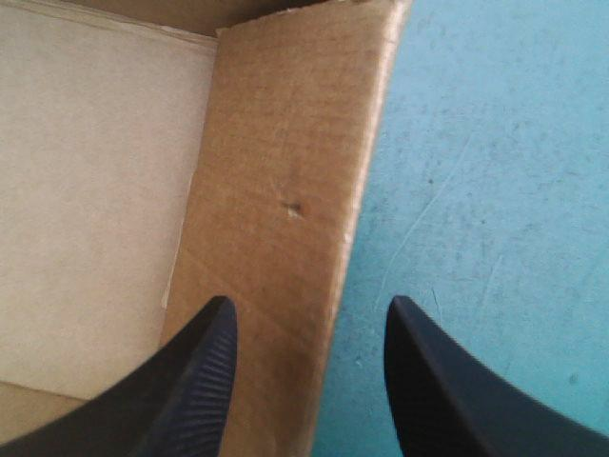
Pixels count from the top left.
[request] hmm, the box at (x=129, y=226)... left of my hand or right?
[reply] left
[request] Looking down the gripper's axis, how far ahead of the tips is the box, in m?
[reply] 0.099
